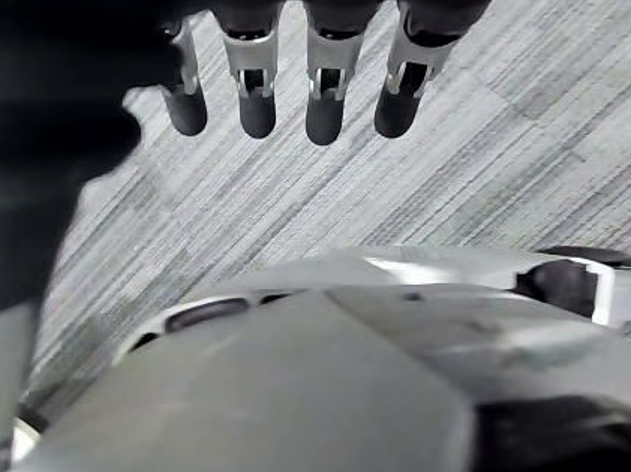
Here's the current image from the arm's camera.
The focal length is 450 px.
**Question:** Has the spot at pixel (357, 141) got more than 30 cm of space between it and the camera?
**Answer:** Yes

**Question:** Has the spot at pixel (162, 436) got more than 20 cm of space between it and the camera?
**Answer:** No

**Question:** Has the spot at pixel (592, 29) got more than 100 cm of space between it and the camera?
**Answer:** No

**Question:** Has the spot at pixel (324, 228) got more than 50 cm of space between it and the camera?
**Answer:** Yes

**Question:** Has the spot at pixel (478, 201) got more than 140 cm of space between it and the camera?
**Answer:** No

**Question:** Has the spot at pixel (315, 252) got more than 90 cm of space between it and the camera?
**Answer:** No

